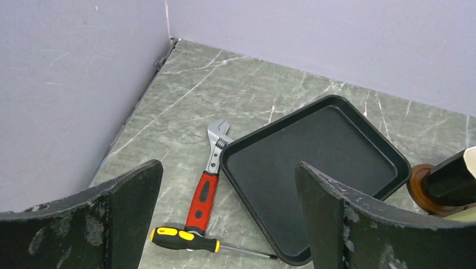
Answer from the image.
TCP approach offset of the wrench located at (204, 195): 10.2 centimeters
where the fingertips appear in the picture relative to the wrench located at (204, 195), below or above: Above
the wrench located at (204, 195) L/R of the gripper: Left
